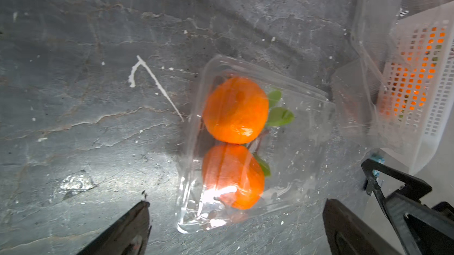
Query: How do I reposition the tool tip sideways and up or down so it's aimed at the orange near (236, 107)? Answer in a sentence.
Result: Go 0.2 centimetres to the left and 2.1 centimetres up.
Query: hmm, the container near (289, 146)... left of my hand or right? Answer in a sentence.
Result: I'd say right.
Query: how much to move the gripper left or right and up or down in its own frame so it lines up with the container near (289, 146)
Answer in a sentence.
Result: In the gripper frame, pointing the fingers straight at the container near (289, 146) calls for a shift of 8.3 centimetres to the right and 9.8 centimetres down.
